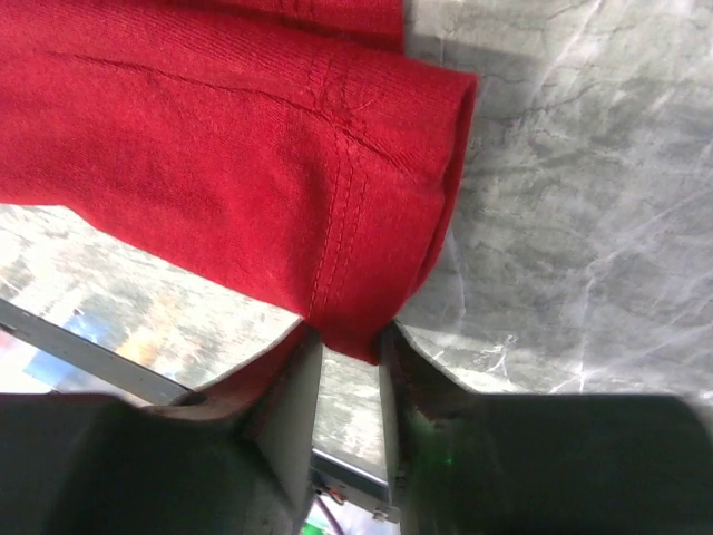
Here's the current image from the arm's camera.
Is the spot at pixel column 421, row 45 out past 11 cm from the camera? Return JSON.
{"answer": false}
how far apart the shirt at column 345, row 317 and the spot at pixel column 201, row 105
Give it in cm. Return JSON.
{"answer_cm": 6.9}
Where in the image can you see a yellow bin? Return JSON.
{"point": null}
